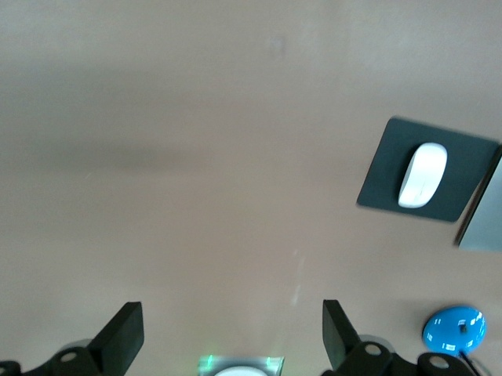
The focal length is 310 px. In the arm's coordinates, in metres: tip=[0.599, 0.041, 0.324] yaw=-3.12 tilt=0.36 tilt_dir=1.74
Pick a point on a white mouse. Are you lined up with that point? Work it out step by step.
White mouse: at (427, 164)
Going straight down, the gripper lands at: (233, 138)
Gap right in the image ≈ 0.308 m
Gap up in the image ≈ -0.048 m
Image right, in the arm's axes = (cos(yaw), sin(yaw)) = (cos(-3.12), sin(-3.12)) = (-1.000, -0.022)
Image up, in the arm's axes = (-sin(yaw), cos(yaw)) = (0.022, -1.000)
Move = gap right × image right + gap up × image up = 0.308 × (-1.000, -0.022) + (-0.048) × (0.022, -1.000) = (-0.309, 0.041) m
Target = tip + move = (0.599, 0.041) + (-0.309, 0.041) = (0.290, 0.082) m
Length of the move = √((-0.309)² + 0.041²) = 0.312 m
Lined up (within 0.02 m)? 0.312 ≥ 0.02, so no
